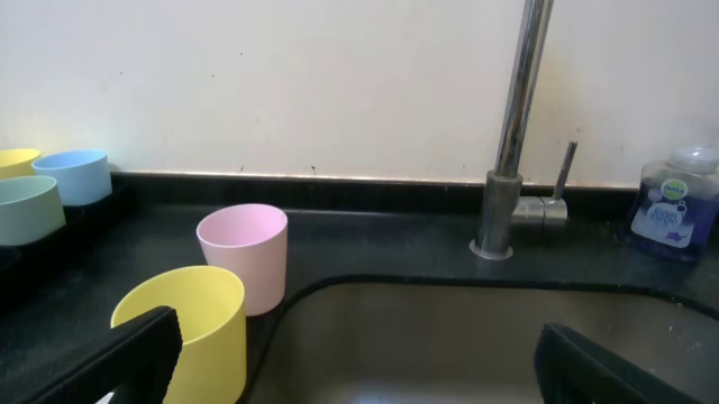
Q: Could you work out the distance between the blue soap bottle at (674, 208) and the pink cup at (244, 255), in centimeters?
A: 44.8 cm.
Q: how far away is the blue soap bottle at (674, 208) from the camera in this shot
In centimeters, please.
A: 39.7 cm.
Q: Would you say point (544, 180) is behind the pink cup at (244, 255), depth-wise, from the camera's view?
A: Yes.
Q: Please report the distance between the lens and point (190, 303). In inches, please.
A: 10.3 in.
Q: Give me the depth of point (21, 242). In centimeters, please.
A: 36.6 cm.
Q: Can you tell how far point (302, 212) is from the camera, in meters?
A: 0.504 m.
